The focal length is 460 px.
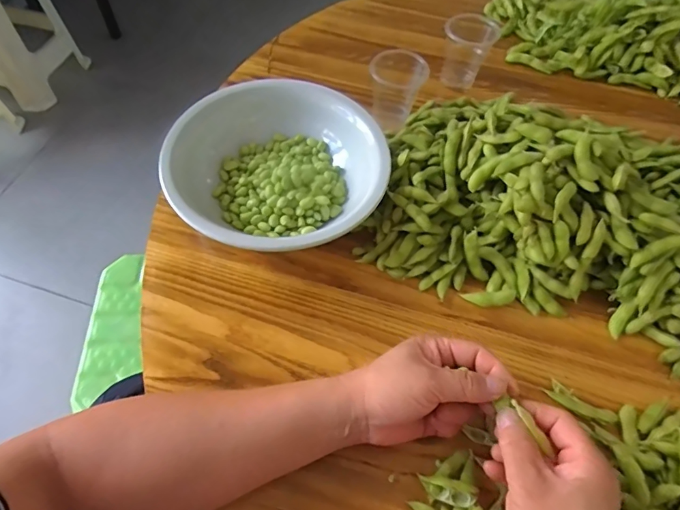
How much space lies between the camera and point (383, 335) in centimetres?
42.8

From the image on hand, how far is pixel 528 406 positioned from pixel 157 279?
34.5cm

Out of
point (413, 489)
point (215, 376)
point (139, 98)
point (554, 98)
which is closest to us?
point (413, 489)

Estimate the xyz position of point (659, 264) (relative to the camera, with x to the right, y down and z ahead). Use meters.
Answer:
(0.284, 0.008, 0.420)

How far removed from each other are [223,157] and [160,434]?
303mm

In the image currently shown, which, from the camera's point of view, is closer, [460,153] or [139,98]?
[460,153]

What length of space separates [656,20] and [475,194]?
0.41 meters

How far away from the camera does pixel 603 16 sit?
0.63 meters

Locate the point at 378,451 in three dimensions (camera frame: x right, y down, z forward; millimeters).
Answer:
(31, 161, 375)

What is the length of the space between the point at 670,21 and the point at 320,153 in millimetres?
504

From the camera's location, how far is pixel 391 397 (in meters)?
0.32

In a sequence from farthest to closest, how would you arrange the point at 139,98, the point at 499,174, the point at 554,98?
1. the point at 139,98
2. the point at 554,98
3. the point at 499,174

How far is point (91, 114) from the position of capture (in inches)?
62.11

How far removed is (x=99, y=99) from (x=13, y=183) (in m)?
0.42

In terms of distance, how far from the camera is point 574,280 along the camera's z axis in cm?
44.0

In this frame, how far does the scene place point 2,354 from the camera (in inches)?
43.23

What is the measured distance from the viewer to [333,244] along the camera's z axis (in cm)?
47.6

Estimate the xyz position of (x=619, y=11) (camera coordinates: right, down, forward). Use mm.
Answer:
(373, -325, 627)

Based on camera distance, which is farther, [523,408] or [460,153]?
[460,153]

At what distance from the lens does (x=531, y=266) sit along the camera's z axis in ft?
1.46

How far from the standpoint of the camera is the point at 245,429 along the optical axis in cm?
32.0

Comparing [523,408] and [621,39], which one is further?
[621,39]

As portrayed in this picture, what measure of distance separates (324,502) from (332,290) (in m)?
0.18
